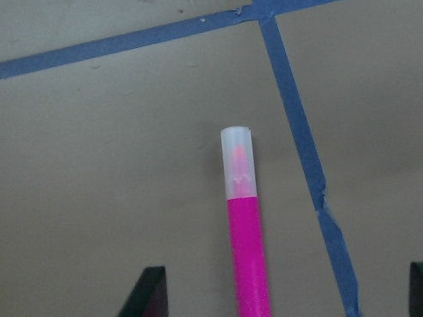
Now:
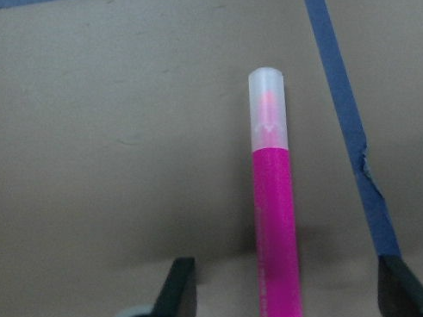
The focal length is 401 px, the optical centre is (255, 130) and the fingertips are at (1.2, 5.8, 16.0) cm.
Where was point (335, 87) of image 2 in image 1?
[297, 134]
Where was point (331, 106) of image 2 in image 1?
[294, 151]
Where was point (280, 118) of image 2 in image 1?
[249, 170]
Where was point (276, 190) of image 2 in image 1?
[247, 234]
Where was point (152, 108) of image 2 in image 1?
[138, 164]
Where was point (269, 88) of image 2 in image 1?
[238, 143]
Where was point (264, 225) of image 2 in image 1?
[238, 265]
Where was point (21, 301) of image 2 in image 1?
out of view
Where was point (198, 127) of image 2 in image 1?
[179, 178]
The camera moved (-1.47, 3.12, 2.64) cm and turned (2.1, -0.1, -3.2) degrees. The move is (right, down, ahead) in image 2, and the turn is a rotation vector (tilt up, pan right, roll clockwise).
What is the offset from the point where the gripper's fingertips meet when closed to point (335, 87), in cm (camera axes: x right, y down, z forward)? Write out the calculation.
In image 1: (297, 134)
Lens distortion: small
Corrected for the turn = (297, 134) rotated by (-2.1, 0.1, 3.2) degrees = (297, 151)
Disparity in y = 151 - 87 = 64 px
Pixels from centre = 151 - 130 = 21 px
Depth = (focal length * move down - pixels from centre * move ahead) / disparity = (401 * 3.12 - 21 * 2.64) / 64 = (1251.12 - 55.44) / 64 = 1195.68 / 64 = 18.7 cm
Right of the camera = (x - centre x) * depth / focal length = (335 - 255) * 18.7 / 401 = 3.7 cm
Down from the camera = (y - centre y) * depth / focal length = (87 - 130) * 18.7 / 401 = -2.0 cm
Offset = (right, down, depth) - fingertips = (3.7, -2.0, 18.7) - (1.2, 5.8, 16.0) = (2.5, -7.8, 2.7) cm
Between the fingers? no
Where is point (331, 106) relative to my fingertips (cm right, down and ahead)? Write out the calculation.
In image 1: (294, 151)
Lens distortion: small
Corrected for the turn = (294, 151) rotated by (-2.1, 0.1, 3.2) degrees = (293, 168)
Disparity in y = 168 - 106 = 62 px
Pixels from centre = 168 - 130 = 38 px
Depth = (focal length * move down - pixels from centre * move ahead) / disparity = (401 * 3.12 - 38 * 2.64) / 62 = (1251.12 - 100.32) / 62 = 1150.8 / 62 = 18.6 cm
Right of the camera = (x - centre x) * depth / focal length = (331 - 255) * 18.6 / 401 = 3.5 cm
Down from the camera = (y - centre y) * depth / focal length = (106 - 130) * 18.6 / 401 = -1.1 cm
Offset = (right, down, depth) - fingertips = (3.5, -1.1, 18.6) - (1.2, 5.8, 16.0) = (2.3, -6.9, 2.6) cm
Between the fingers? no
